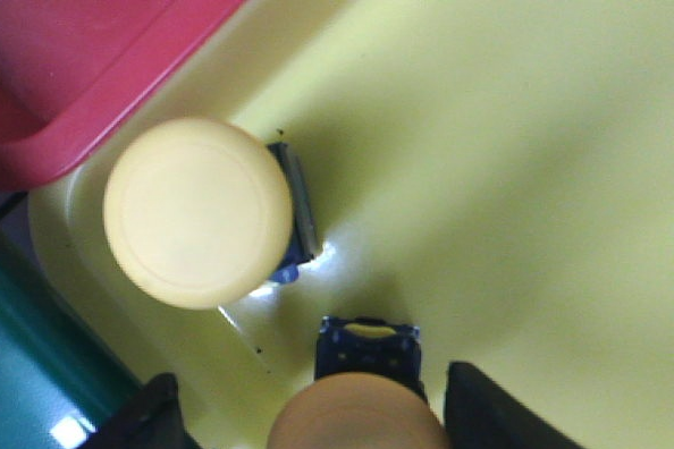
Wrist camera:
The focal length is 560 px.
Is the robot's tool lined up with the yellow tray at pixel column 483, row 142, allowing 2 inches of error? No.
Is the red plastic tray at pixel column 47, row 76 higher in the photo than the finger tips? Yes.
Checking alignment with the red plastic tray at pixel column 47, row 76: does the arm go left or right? Left.
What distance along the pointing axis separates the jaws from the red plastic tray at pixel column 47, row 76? About 4.0 inches.
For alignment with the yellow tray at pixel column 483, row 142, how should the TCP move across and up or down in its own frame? 2.1 inches right; 1.7 inches up.
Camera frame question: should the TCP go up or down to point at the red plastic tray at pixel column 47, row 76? Up.
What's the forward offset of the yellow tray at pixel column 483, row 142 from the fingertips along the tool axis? About 3.3 inches.
